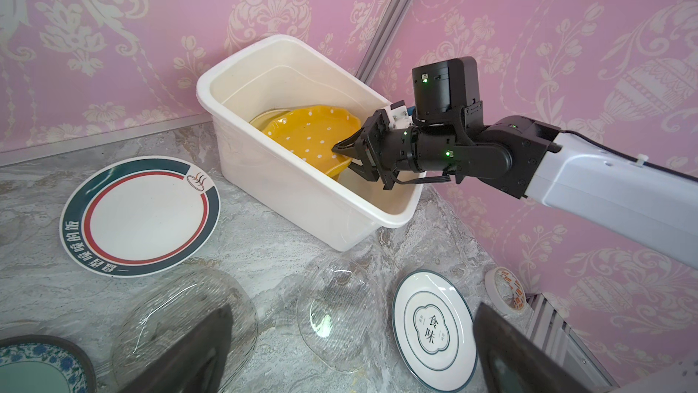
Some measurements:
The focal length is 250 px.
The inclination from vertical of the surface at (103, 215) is 78°.
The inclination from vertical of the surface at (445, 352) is 88°.
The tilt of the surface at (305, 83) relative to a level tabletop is 88°.
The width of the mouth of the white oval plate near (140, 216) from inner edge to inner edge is 16 centimeters.
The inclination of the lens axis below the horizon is 52°.
